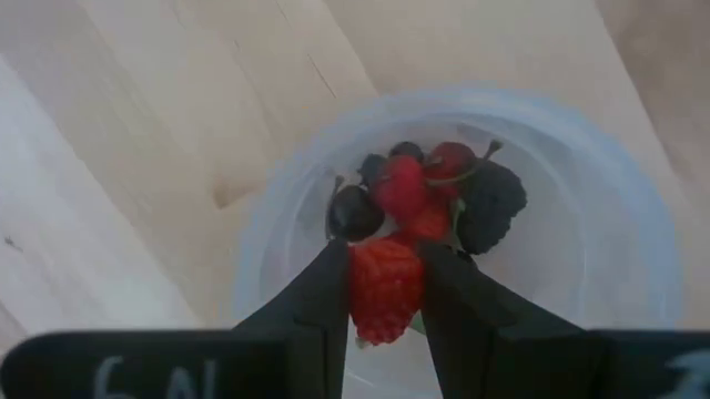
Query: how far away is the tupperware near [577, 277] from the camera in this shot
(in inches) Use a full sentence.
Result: The estimated depth of the tupperware near [577, 277] from the camera is 6.6 inches.
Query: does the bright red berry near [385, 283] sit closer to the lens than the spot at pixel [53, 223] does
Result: yep
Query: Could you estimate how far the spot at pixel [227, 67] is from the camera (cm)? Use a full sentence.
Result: Seen from the camera, the spot at pixel [227, 67] lies at a depth of 16.1 centimeters.
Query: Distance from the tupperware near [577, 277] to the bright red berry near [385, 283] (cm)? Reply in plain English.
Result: Straight-line distance, the bright red berry near [385, 283] to the tupperware near [577, 277]: 12.6 centimeters.
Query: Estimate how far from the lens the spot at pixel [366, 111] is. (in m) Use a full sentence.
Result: The camera is separated from the spot at pixel [366, 111] by 0.159 meters.
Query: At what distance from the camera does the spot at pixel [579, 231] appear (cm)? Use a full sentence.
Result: Looking through the camera, the spot at pixel [579, 231] is about 16.3 centimeters away.
